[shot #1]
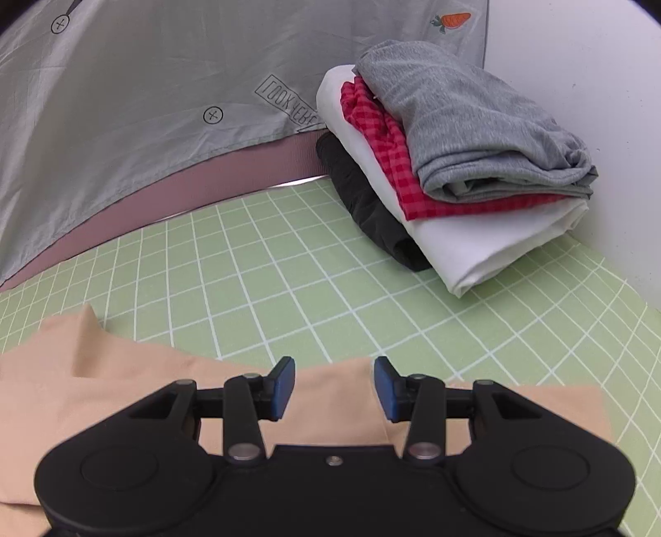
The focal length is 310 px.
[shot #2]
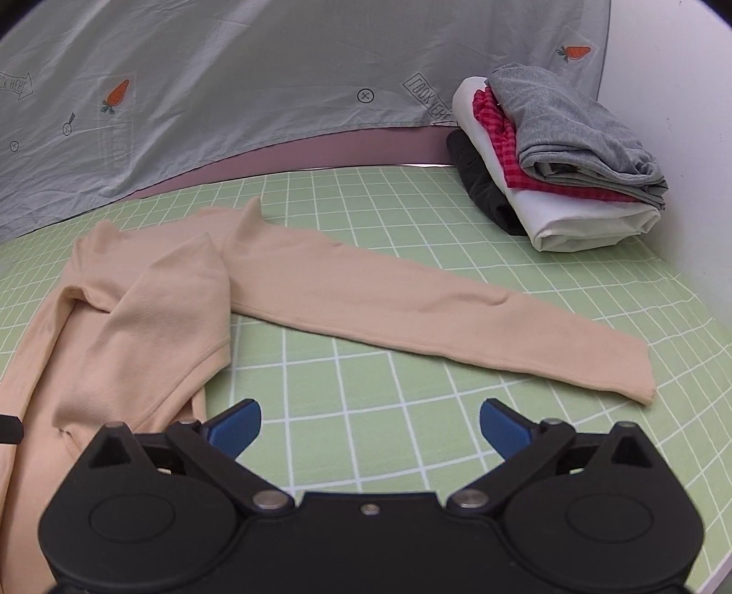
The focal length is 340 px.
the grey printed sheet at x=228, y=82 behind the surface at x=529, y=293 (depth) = 108 mm
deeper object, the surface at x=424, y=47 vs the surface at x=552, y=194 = the surface at x=424, y=47
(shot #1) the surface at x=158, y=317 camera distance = 252 mm
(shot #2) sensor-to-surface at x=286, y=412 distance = 212 mm
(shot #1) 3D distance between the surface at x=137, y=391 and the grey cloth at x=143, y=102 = 363 mm
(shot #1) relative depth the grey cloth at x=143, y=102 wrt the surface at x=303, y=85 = -84 mm
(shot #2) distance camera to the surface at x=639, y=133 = 368 mm
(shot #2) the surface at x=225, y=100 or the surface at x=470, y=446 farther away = the surface at x=225, y=100
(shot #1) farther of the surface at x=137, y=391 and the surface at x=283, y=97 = the surface at x=283, y=97
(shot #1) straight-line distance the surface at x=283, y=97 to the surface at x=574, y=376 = 491 mm
